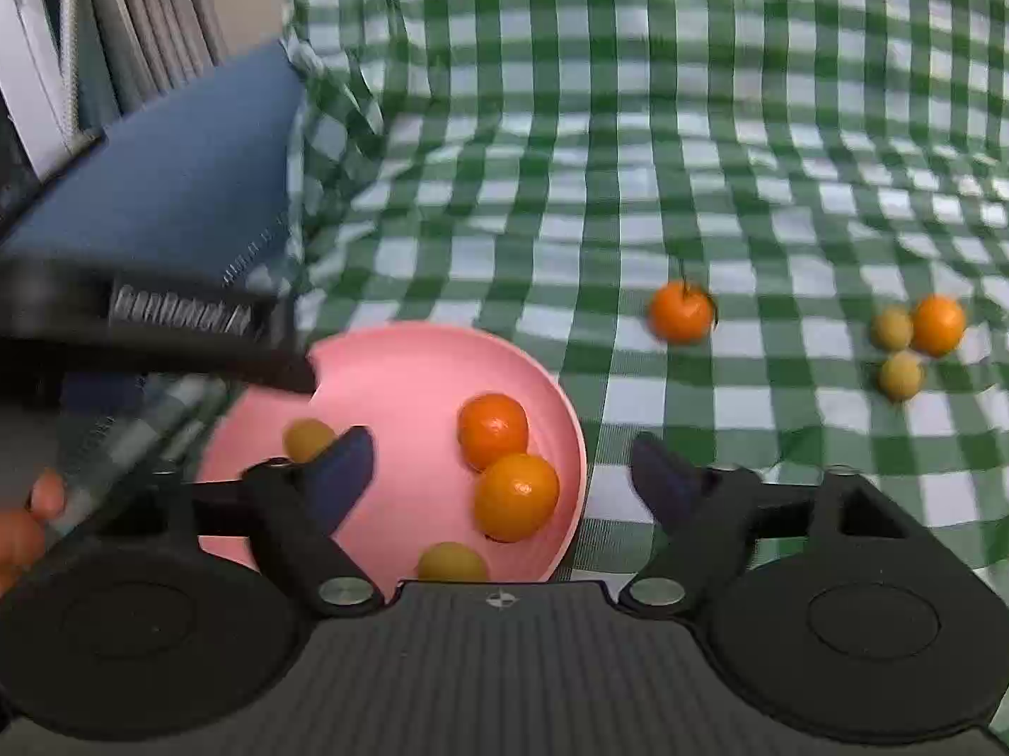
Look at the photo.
Which horizontal direction in the image must a gripper holding the yellow-tan round fruit at (891, 329) go to deliver it to the yellow fruit at (447, 559), right or left? left
Looking from the camera, on which side of the yellow-tan round fruit at (891, 329) would you fail to find the yellow fruit at (447, 559), right or left? right
